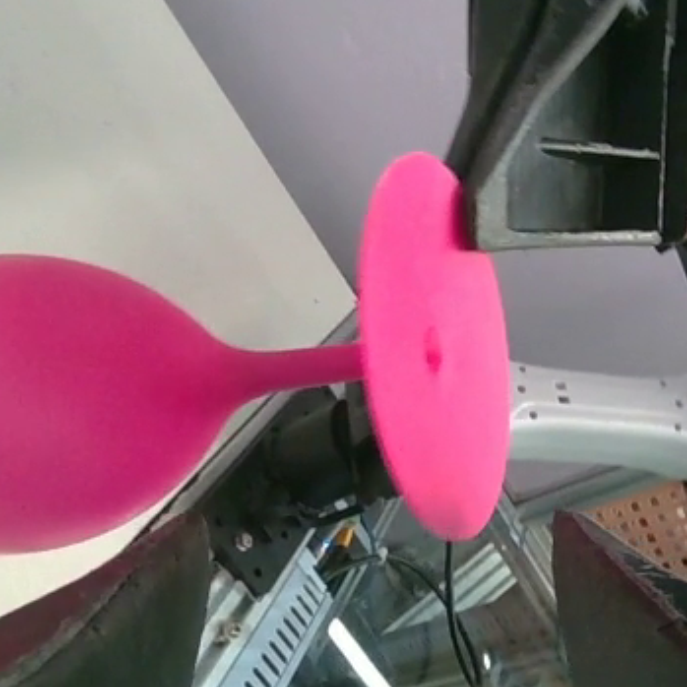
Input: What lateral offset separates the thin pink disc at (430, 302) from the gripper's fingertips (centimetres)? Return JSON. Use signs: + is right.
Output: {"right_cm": 1.0}
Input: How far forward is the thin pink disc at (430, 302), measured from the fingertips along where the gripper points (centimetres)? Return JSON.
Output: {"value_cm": 2.7}
